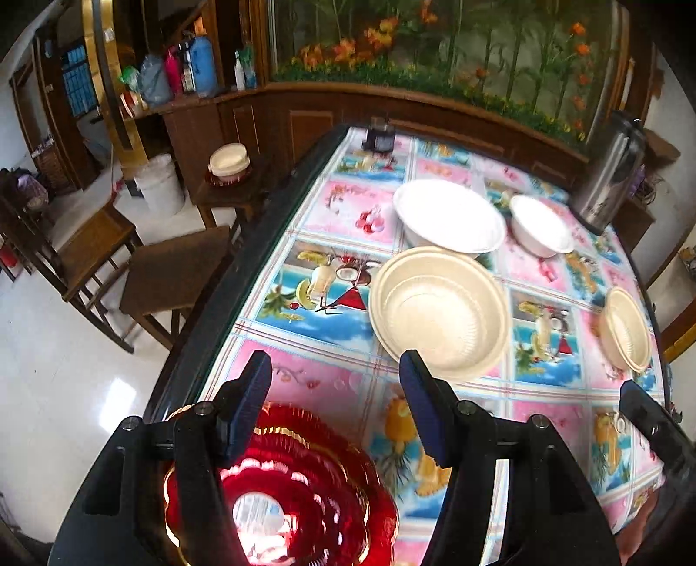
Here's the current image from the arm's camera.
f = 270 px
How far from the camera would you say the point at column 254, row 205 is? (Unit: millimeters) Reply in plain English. The distance between the lens and the point at column 254, row 205 is 914 millimeters.
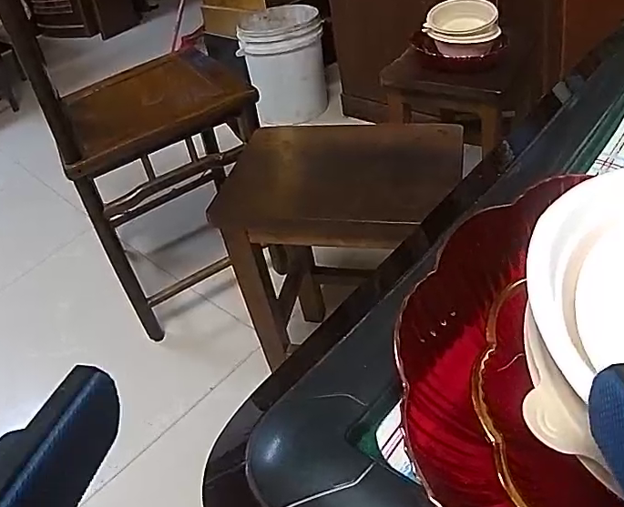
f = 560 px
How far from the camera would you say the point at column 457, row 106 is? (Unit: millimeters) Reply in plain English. The distance between the lens and the point at column 457, row 106 is 1028 millimeters.
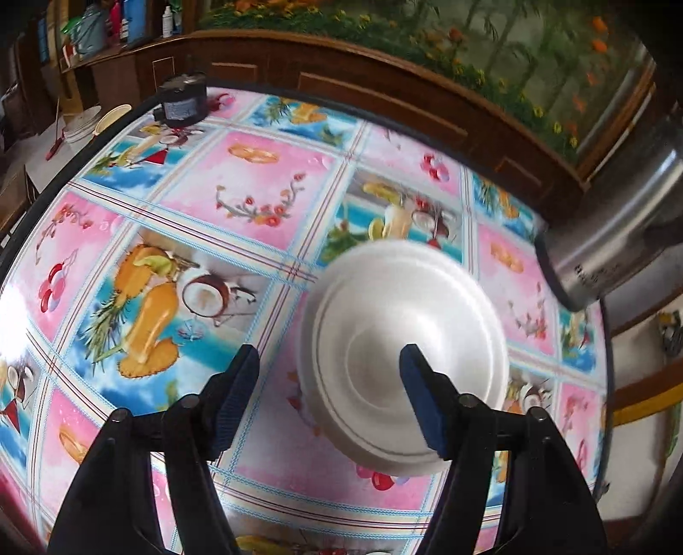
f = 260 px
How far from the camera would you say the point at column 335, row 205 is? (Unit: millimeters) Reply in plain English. The distance between the lens and the point at column 335, row 205 is 221 millimeters.
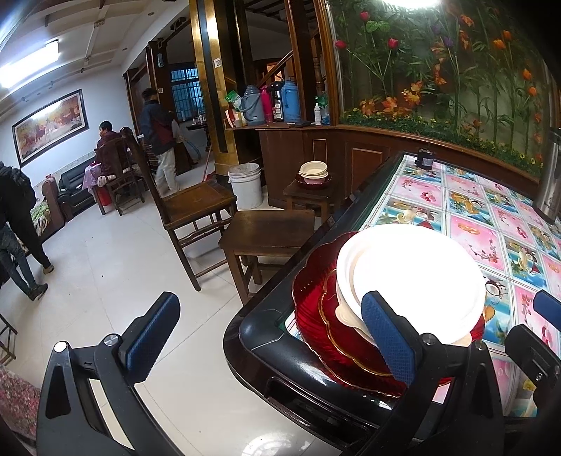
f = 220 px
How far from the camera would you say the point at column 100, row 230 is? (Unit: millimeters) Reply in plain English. The distance between the lens and the point at column 100, row 230 is 2191 millimeters.
